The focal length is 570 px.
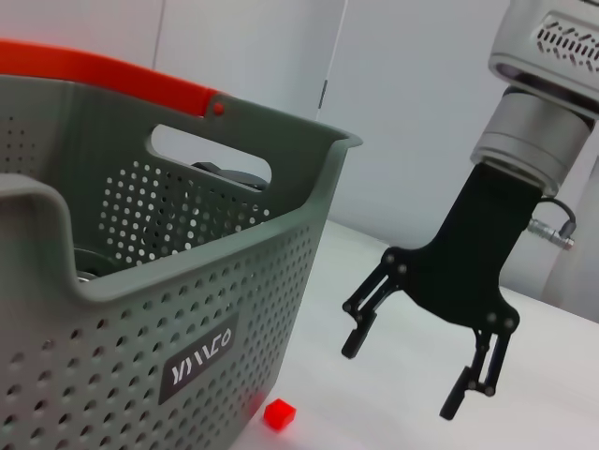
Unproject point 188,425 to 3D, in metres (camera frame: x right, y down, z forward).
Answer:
(-0.049, 0.091, 0.266)

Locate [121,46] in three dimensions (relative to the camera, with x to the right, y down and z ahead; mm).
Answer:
(-151, -161, 506)

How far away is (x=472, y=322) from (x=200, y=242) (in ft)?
0.719

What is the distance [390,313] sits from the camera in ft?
2.005

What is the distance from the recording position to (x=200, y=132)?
44.0 cm

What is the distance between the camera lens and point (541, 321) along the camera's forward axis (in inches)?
27.61

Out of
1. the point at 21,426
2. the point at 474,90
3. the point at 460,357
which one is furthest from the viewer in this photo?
the point at 474,90

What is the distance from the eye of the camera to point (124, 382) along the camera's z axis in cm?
20.4

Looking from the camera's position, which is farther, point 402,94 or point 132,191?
point 402,94

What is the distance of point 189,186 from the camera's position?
452mm

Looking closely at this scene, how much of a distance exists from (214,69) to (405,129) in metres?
0.326

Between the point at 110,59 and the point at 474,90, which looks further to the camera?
the point at 474,90

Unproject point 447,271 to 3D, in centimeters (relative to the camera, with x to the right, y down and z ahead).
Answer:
(9.2, 2.5, 34.2)

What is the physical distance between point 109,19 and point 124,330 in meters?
0.375

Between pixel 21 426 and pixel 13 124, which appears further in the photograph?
pixel 13 124

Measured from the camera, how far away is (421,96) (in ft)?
2.719

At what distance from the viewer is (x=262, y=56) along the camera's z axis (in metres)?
0.742

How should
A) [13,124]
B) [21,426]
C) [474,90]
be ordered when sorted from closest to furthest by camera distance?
[21,426] → [13,124] → [474,90]

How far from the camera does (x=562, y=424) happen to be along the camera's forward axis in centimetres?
48.1

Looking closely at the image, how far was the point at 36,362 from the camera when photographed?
0.536 feet

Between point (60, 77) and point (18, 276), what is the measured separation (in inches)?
13.52

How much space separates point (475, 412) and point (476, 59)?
0.516 m

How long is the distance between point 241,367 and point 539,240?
0.633m
